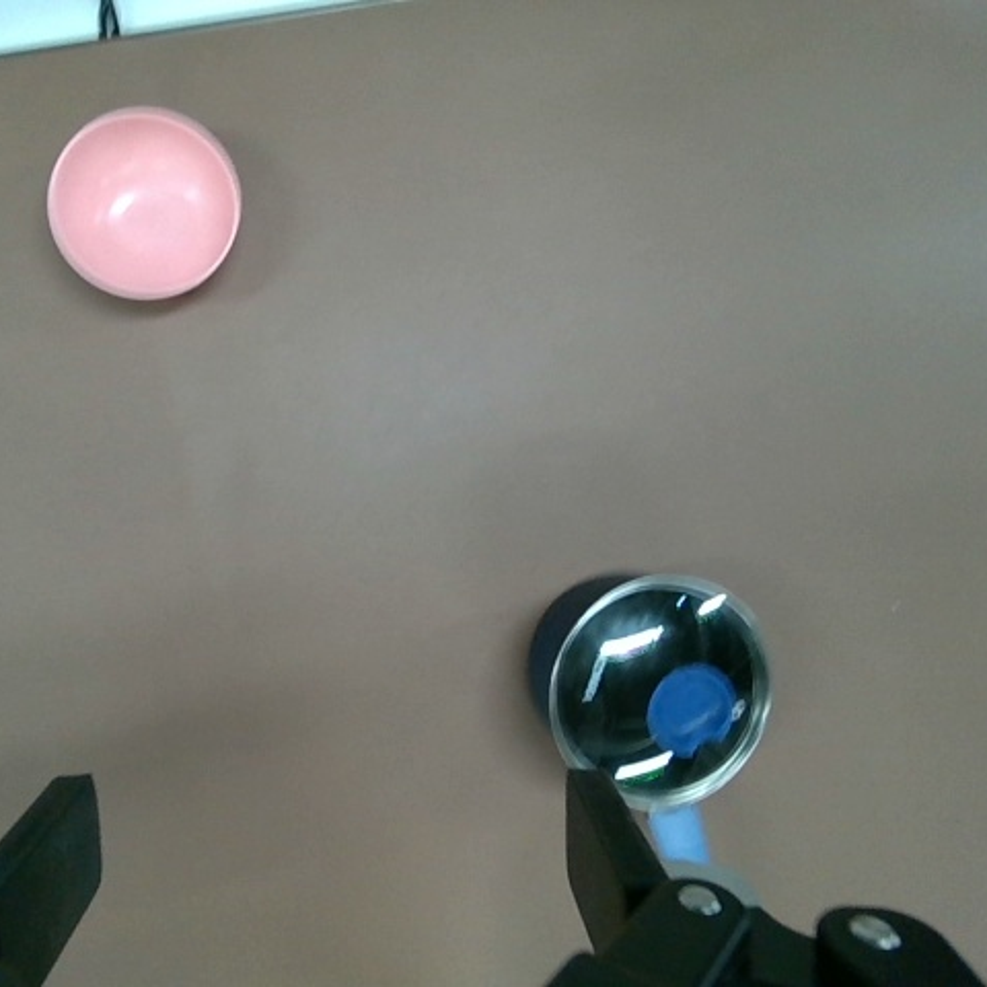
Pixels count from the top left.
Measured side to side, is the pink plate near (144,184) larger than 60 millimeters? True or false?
True.

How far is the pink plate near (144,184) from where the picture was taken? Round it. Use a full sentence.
The pink plate near (144,184) has a depth from the camera of 60 centimeters.

